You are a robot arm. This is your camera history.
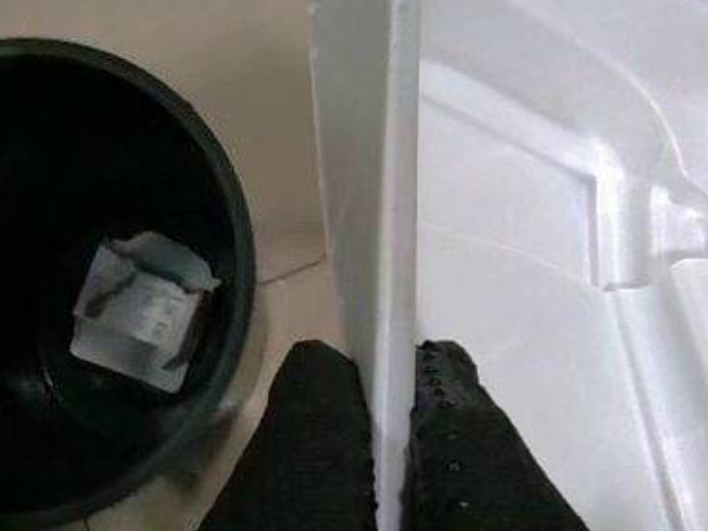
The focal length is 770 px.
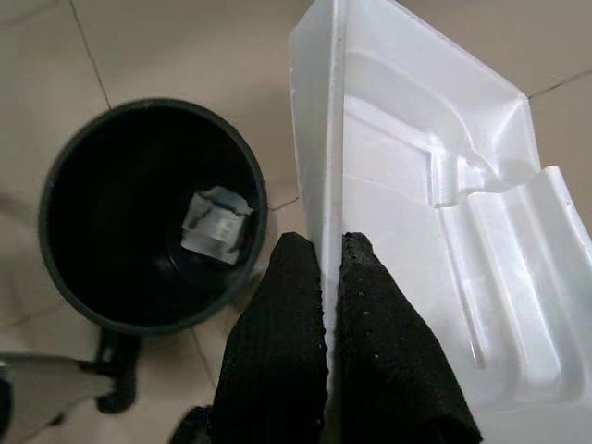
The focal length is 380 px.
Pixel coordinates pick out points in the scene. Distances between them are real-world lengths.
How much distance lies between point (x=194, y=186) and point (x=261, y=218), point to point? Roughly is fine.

approximately 0.27 meters

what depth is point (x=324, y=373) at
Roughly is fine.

approximately 0.06 meters

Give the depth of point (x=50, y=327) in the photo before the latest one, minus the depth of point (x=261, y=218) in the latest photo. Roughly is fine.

0.21 meters

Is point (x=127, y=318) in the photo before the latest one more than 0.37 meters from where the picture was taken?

yes

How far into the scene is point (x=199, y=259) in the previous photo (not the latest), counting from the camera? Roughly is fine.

approximately 0.64 meters

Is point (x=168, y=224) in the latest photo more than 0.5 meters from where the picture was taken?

yes

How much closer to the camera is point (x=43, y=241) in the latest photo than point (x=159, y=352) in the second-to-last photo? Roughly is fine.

0.21 meters

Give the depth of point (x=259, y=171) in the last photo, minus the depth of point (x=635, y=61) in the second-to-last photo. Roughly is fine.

0.18 meters

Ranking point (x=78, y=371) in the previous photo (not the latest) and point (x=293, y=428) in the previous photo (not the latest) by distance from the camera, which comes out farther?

point (x=78, y=371) in the previous photo (not the latest)

